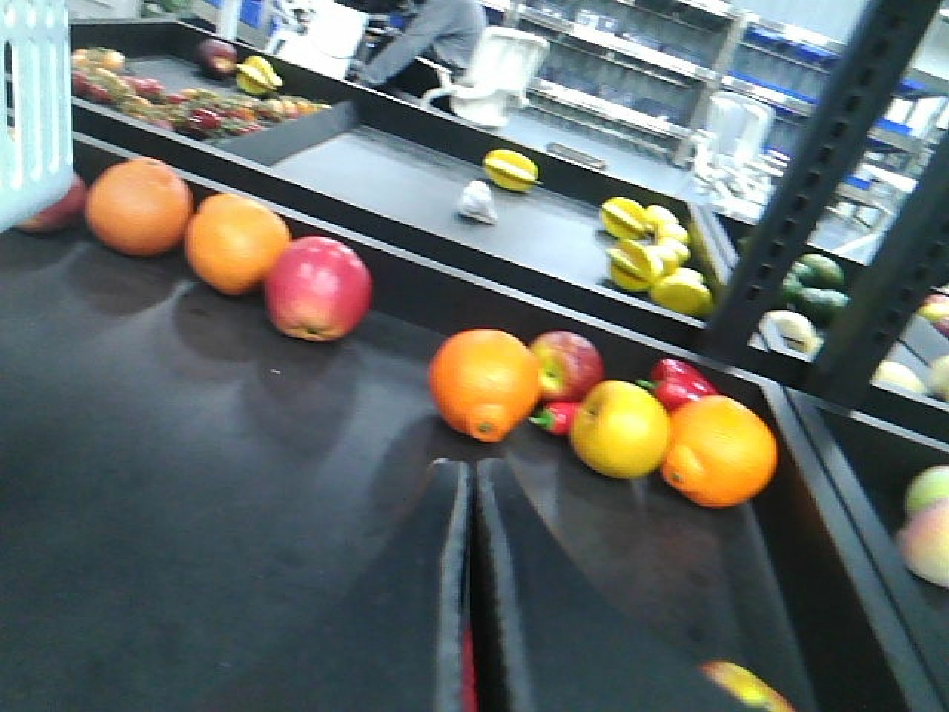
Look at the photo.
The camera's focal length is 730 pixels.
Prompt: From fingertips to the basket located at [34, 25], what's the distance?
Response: Estimated at 17.4 in.

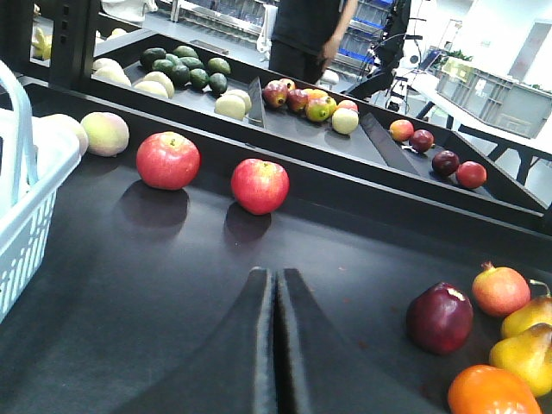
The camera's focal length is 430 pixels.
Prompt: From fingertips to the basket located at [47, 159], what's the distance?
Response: Estimated at 13.3 in.

